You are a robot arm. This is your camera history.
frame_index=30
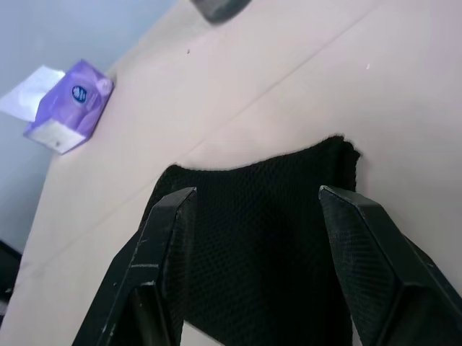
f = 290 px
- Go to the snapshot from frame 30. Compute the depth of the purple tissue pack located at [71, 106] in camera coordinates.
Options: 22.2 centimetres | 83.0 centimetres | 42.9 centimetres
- 42.9 centimetres
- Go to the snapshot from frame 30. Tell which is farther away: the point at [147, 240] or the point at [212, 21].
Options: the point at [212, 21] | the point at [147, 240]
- the point at [212, 21]
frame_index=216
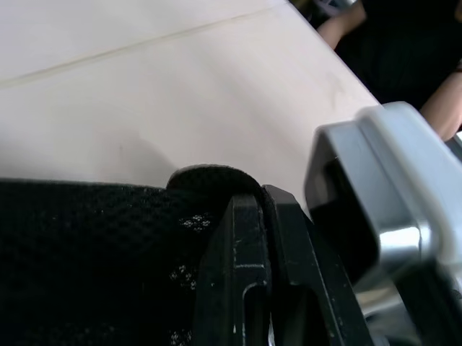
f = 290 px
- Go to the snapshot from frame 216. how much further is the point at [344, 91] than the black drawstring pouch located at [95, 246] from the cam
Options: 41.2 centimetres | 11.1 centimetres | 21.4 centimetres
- 41.2 centimetres
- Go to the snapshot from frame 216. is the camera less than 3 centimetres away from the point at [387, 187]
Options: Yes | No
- No
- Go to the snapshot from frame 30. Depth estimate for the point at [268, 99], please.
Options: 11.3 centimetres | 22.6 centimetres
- 22.6 centimetres
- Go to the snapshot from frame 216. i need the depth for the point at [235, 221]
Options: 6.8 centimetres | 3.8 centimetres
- 6.8 centimetres
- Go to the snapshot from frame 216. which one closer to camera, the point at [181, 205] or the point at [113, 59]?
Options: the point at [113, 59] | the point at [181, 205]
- the point at [181, 205]
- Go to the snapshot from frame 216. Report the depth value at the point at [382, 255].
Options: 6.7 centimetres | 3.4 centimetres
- 6.7 centimetres
